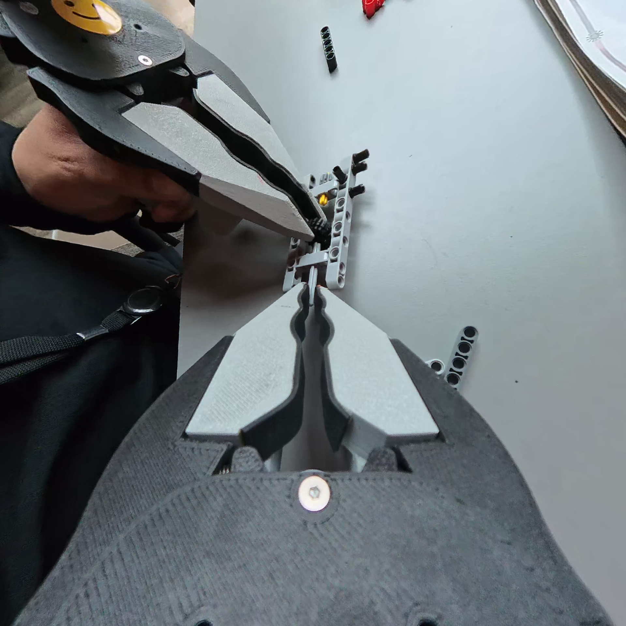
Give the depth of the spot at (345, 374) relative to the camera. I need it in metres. approx. 0.081 m
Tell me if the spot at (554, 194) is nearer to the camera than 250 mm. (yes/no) yes
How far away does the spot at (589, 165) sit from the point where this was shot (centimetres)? approx. 13.3 cm
